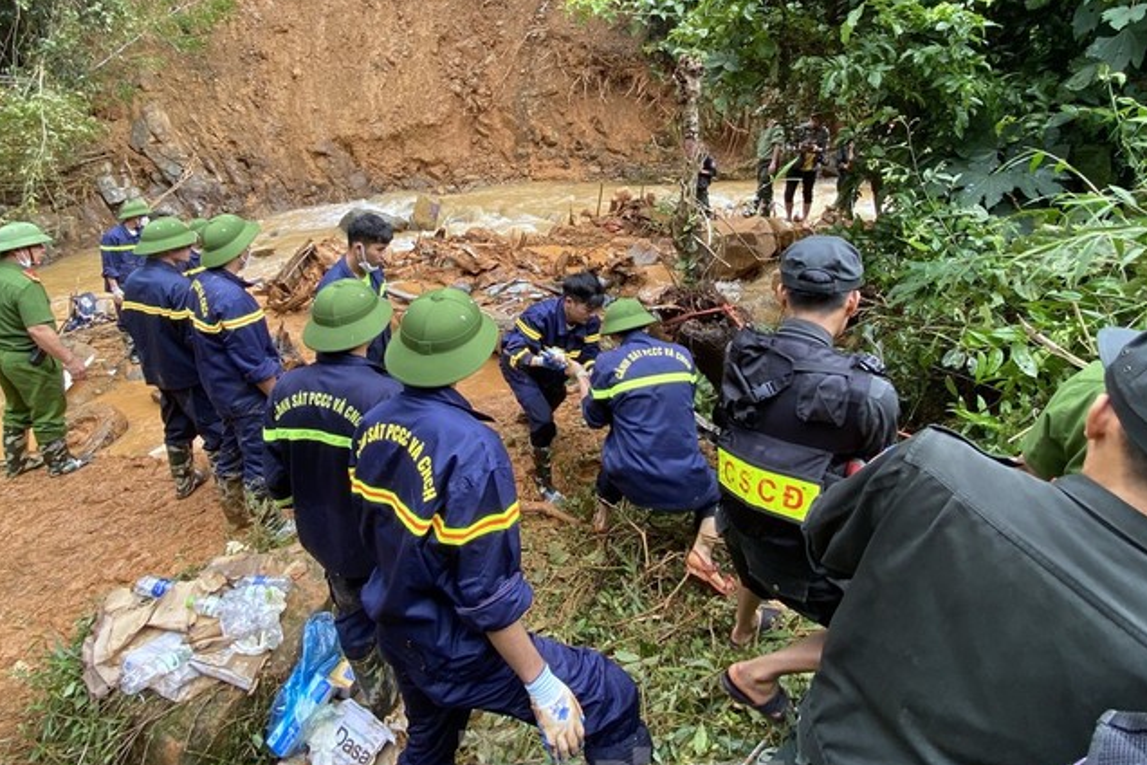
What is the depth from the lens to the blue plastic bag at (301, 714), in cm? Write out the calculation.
Opposite edges: (321, 672), (272, 755)
Actual span parallel to the image plane ≈ 37.2 cm
Apparent span = sqrt((321 - 272)^2 + (755 - 672)^2) = 96 px
Focal length ≈ 690 px
Depth = focal length * actual span / apparent span = 690 * 37.2 / 96 = 267.4 cm
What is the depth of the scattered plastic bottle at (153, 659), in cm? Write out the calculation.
Opposite edges: (120, 673), (195, 673)
Actual span parallel to the image plane ≈ 29.4 cm
Apparent span = 195 - 120 = 75 px
Depth = focal length * actual span / apparent span = 690 * 29.4 / 75 = 270.5 cm
